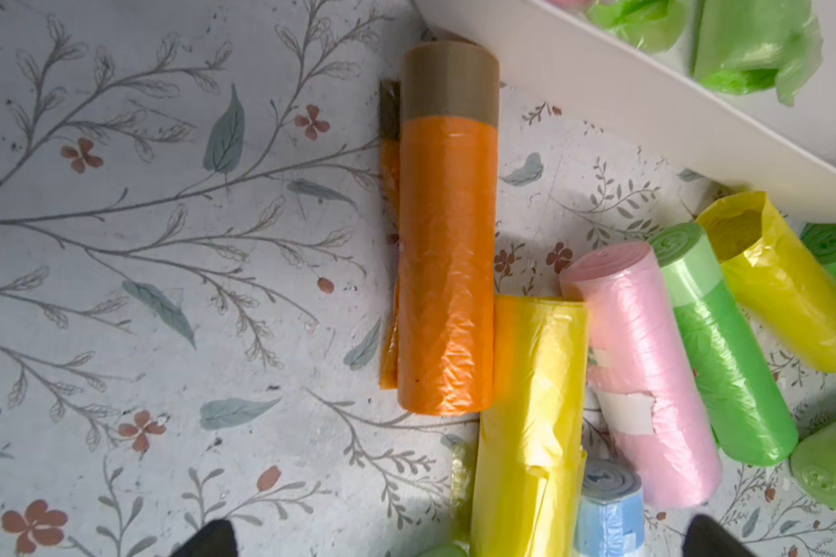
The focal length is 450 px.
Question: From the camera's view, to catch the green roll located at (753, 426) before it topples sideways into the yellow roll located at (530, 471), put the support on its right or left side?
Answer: left

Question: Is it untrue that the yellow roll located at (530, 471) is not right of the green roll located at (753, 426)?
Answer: no

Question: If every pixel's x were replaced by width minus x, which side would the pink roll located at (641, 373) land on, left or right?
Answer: left

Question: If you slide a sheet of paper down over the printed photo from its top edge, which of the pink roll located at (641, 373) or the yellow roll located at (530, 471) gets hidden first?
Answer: the pink roll

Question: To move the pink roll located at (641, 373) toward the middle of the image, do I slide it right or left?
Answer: left

